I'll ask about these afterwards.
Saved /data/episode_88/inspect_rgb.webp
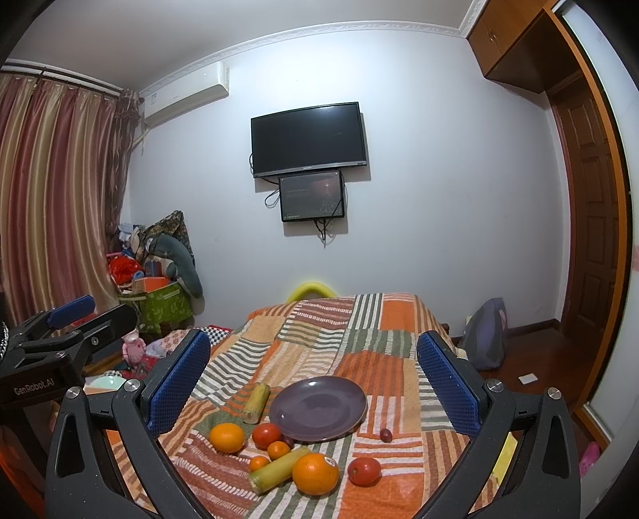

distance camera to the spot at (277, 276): 1.67 m.
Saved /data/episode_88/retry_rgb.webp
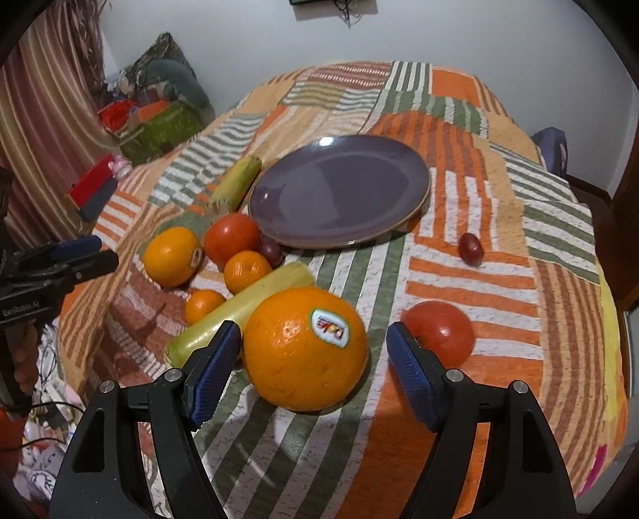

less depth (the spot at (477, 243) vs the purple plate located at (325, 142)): The spot at (477, 243).
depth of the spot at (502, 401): 0.06 m.
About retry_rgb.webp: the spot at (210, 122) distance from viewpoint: 1.42 m.
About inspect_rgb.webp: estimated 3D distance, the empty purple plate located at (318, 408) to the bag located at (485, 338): 1.29 m.
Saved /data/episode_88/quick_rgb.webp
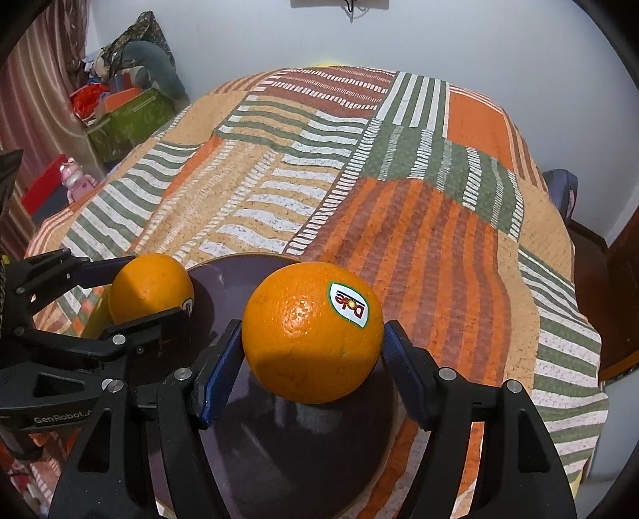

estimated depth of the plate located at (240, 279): 0.17 m.
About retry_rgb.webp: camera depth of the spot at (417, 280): 0.17 m.
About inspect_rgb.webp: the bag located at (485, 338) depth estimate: 1.18 m.
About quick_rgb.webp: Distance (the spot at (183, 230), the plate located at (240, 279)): 0.11 m.
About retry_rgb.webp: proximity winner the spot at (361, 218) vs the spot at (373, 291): The spot at (373, 291).
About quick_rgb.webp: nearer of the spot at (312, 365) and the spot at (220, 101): The spot at (312, 365).
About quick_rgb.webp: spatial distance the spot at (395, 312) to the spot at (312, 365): 0.08 m.
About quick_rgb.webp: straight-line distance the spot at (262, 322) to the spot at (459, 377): 0.08 m.
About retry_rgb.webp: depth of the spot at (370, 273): 0.18 m.
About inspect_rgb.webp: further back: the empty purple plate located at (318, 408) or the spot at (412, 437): The empty purple plate located at (318, 408).
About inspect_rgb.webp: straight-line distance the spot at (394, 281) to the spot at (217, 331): 1.10 m.
